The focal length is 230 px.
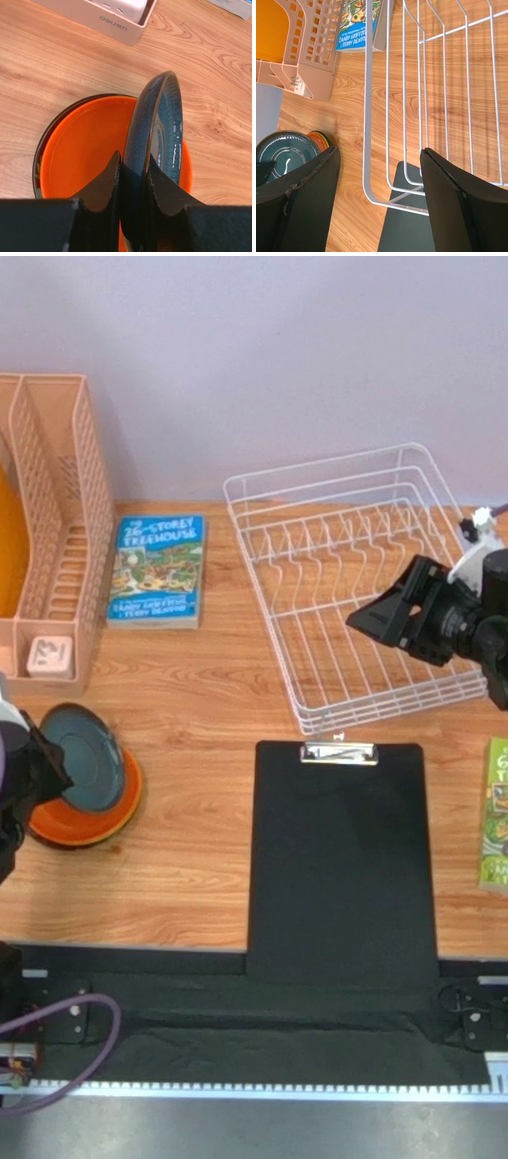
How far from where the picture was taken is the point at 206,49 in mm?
309

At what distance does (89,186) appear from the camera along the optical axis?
0.090m

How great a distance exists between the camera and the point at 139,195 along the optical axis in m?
0.101

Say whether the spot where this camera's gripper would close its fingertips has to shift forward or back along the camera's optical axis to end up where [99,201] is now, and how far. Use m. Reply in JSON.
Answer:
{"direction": "back", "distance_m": 0.077}

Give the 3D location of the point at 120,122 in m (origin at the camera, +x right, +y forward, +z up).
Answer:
(-0.005, 0.235, 0.003)

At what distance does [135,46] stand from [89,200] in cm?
24.2

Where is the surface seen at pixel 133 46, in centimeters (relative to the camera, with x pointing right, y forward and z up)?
(0.9, 28.1, 9.9)

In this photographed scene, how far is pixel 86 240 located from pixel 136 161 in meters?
0.060

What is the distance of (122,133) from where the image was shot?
235 millimetres

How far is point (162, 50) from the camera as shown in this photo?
0.955 feet

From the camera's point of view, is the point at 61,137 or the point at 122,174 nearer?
the point at 122,174

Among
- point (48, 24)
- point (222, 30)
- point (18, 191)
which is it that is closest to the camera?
point (18, 191)

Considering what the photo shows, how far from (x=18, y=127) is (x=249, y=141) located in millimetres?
289

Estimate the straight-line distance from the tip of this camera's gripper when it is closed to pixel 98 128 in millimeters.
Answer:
86

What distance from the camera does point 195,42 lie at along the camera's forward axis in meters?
0.306

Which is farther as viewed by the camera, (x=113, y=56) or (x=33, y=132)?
(x=113, y=56)

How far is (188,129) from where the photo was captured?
284mm

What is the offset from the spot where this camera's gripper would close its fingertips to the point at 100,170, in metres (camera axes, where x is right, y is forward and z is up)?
(-0.030, 0.077, -0.024)

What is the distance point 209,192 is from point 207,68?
0.165m

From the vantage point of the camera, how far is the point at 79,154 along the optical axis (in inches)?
8.61

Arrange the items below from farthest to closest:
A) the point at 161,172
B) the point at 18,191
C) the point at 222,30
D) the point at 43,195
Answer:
the point at 222,30, the point at 18,191, the point at 43,195, the point at 161,172

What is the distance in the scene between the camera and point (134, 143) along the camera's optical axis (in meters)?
0.108

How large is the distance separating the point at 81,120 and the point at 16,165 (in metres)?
0.080

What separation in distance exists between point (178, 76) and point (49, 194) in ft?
0.668

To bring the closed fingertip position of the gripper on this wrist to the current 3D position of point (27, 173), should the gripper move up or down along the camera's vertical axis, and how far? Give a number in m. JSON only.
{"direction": "down", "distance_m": 0.027}

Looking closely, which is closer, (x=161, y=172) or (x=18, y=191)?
(x=161, y=172)

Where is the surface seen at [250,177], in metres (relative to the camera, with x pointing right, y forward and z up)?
(0.168, 0.297, -0.069)
